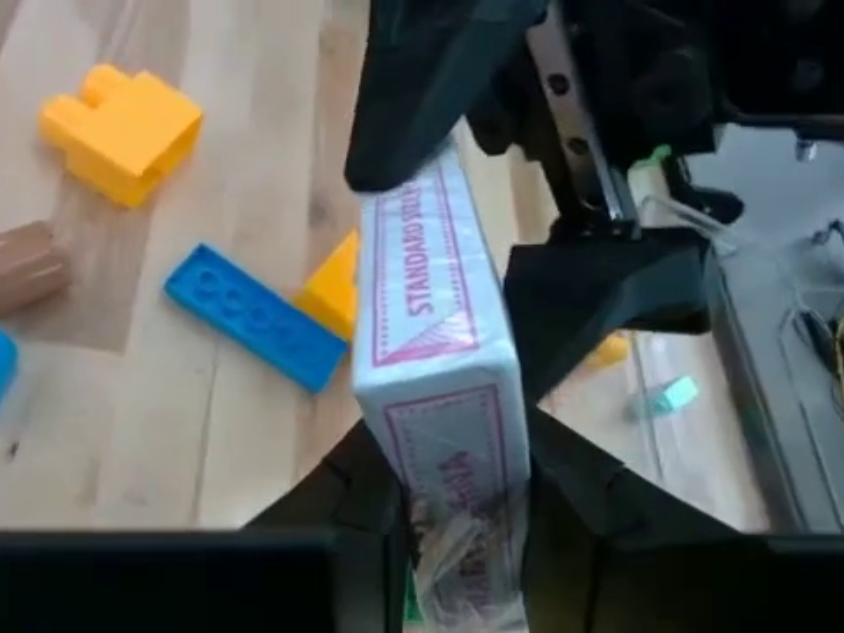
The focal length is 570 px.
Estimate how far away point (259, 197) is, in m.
0.35
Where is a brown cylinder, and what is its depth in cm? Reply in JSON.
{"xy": [2, 266], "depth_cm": 24.0}
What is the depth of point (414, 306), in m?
0.08
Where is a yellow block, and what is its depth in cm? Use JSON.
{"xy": [122, 129], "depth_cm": 28.9}
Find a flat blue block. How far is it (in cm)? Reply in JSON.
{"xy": [257, 315], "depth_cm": 30.3}
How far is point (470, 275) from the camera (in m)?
0.08
